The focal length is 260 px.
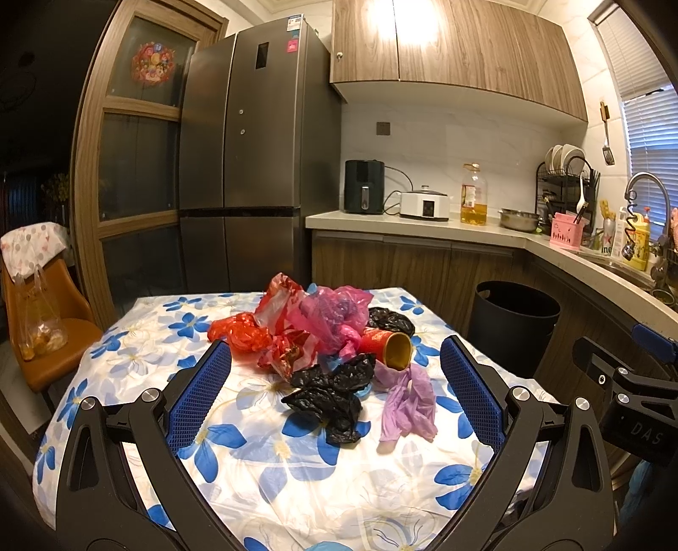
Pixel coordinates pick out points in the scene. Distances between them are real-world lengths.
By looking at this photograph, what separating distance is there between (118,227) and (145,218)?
176 millimetres

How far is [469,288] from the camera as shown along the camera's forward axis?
1.019 metres

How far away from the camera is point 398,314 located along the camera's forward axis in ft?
1.442

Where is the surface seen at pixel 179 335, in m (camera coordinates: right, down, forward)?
(-0.293, 0.123, 0.411)

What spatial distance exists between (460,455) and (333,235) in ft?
3.242

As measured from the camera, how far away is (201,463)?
0.586 ft

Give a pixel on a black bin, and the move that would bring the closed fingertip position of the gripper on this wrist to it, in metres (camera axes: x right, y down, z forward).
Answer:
(515, 326), offset (0.344, 0.075, 0.268)

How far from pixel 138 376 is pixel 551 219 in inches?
71.14

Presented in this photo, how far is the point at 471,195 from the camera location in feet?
3.918

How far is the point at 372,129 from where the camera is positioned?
56.92 inches

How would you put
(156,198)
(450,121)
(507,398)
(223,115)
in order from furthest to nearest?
(450,121) > (156,198) > (223,115) > (507,398)

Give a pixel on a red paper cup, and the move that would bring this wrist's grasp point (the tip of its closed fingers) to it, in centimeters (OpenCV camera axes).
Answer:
(388, 346), offset (7.4, 7.2, 21.7)

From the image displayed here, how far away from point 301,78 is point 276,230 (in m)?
0.672

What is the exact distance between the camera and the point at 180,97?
1036mm

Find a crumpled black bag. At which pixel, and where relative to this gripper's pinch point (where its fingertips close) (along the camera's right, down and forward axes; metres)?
(335, 394), offset (0.000, 0.103, 0.131)

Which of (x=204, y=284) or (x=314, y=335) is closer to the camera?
(x=314, y=335)

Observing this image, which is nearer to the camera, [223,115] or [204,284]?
[223,115]

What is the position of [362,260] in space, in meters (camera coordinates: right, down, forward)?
(0.115, -0.042, 1.117)

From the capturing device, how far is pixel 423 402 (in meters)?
0.268

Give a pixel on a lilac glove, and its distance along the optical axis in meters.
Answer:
[409, 401], 0.281 meters

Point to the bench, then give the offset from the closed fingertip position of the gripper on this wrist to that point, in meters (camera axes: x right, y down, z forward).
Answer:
(297, 475), offset (-0.038, 0.170, 0.064)

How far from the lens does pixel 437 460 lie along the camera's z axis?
0.219 m
